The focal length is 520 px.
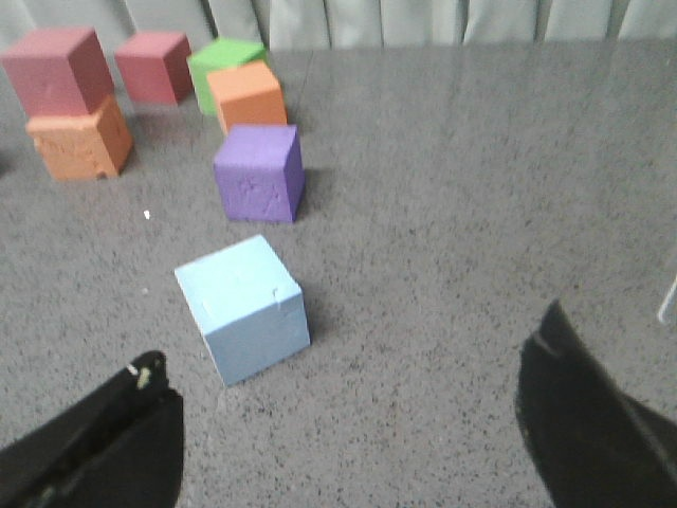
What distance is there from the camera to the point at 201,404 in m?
0.328

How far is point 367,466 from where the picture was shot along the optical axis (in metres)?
0.294

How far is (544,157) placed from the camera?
1.596 ft

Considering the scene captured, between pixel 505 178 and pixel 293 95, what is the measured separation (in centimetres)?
26.7

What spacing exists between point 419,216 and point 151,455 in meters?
0.359

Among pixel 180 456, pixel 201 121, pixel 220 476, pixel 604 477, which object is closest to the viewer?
pixel 604 477

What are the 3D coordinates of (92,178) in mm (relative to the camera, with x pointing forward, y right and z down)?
(508, -235, -61)

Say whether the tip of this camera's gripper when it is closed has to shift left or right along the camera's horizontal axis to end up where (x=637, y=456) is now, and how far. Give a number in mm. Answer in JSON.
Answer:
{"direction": "right", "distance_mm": 39}

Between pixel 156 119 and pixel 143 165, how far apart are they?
0.291ft

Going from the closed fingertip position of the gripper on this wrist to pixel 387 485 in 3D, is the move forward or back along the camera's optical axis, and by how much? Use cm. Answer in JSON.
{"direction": "forward", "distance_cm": 17.0}

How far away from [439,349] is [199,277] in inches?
6.39

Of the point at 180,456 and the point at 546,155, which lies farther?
the point at 546,155

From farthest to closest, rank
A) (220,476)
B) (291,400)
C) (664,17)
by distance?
(664,17)
(291,400)
(220,476)

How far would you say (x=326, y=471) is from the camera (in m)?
0.294

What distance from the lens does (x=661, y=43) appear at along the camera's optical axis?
63.7cm

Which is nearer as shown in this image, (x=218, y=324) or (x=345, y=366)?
(x=218, y=324)

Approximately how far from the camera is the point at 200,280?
323 mm

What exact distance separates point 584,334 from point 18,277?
0.424 m

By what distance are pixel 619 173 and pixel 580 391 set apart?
1.429 feet

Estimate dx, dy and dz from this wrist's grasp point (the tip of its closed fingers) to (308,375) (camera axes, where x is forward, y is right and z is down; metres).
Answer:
(0.222, -0.020, 0.054)

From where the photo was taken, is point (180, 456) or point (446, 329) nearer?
point (180, 456)

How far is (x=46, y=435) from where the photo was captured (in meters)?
0.081

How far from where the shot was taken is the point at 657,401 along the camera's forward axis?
0.309m

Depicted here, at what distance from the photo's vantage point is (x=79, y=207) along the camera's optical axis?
477mm

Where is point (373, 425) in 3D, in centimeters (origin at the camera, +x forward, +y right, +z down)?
(31.1, 2.3, 10.9)

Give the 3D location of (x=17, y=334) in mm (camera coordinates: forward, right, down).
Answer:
(377, -228, 67)

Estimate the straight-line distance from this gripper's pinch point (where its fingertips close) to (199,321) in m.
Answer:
0.202
